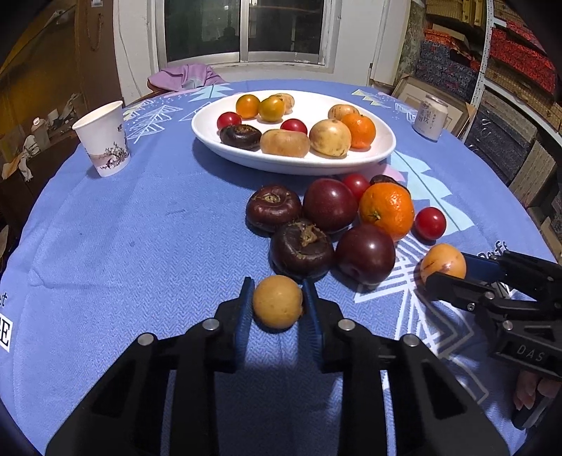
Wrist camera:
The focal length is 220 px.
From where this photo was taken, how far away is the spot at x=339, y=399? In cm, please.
Looks like 8.7 centimeters.
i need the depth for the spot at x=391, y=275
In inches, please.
Maybe 5.5 inches.
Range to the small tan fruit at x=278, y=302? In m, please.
That's 0.102 meters.
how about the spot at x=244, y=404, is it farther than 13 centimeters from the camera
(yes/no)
No
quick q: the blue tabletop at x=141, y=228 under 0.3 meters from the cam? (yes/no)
Yes
